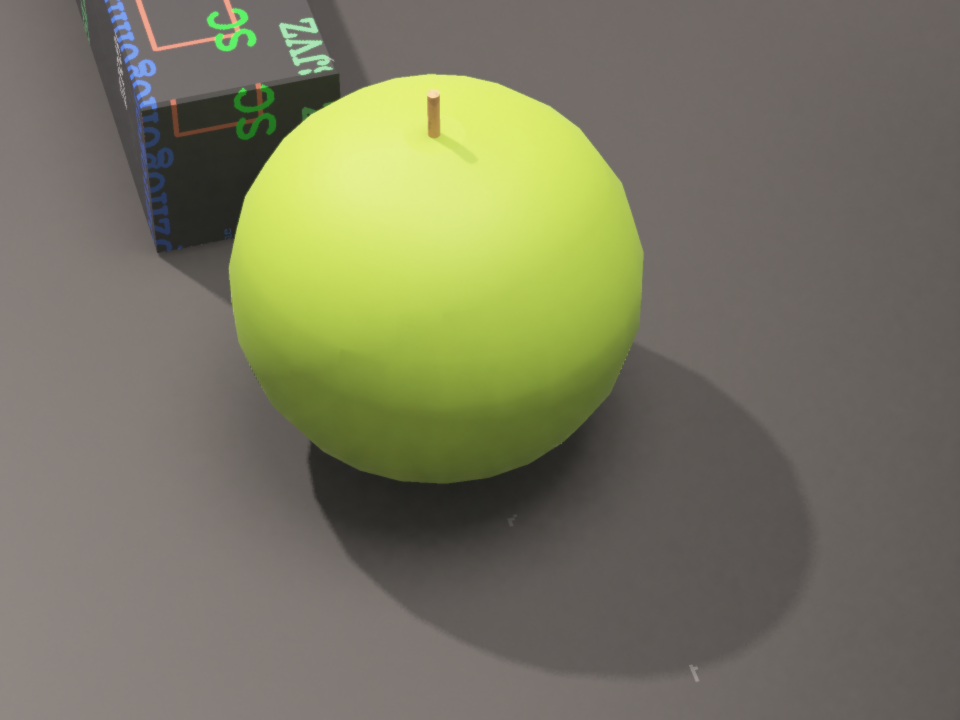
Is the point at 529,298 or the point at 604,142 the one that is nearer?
the point at 529,298

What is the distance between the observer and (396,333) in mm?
567

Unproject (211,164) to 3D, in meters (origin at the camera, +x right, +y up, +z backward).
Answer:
(-0.059, 0.043, -0.654)

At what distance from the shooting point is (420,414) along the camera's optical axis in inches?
22.63

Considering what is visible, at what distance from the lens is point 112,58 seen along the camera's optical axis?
0.68m

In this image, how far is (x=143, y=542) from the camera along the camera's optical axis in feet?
1.99

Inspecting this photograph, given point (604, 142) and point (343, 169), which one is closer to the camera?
point (343, 169)

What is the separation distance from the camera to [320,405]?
0.58 metres

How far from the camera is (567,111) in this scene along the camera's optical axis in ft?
2.31

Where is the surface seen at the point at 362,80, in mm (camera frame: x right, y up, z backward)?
(-28, 66, -711)

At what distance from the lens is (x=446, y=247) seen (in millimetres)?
566

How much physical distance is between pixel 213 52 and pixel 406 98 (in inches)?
3.04

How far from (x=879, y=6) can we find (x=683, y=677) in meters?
0.22

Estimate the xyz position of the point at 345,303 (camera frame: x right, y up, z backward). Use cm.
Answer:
(-2.6, 1.1, -56.9)

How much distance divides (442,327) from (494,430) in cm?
2.6

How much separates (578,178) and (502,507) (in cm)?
7.4

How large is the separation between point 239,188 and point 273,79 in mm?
30

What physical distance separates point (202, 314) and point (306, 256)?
3.41 inches

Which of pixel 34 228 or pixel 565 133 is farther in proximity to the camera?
pixel 34 228

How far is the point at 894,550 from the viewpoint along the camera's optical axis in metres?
0.60

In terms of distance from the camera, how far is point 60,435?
62.9 cm
